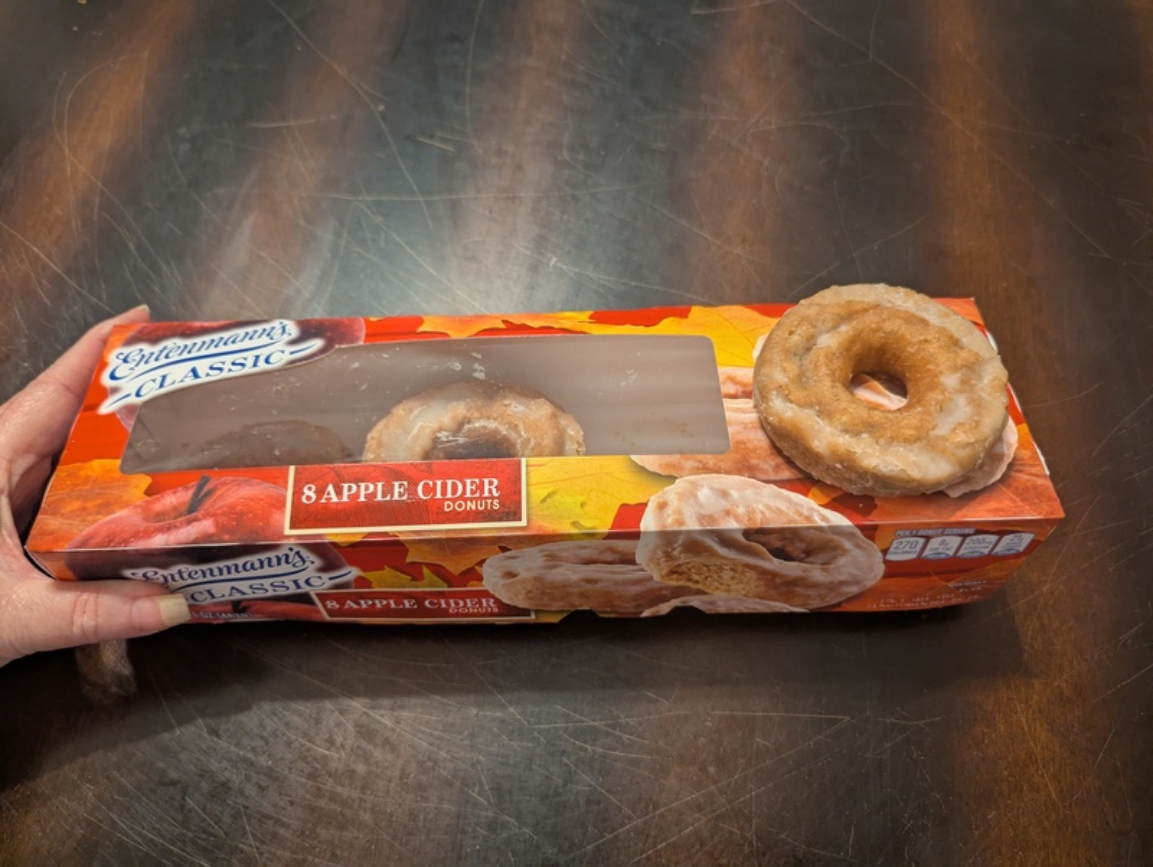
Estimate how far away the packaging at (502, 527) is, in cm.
30.1
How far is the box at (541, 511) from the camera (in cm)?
30.1
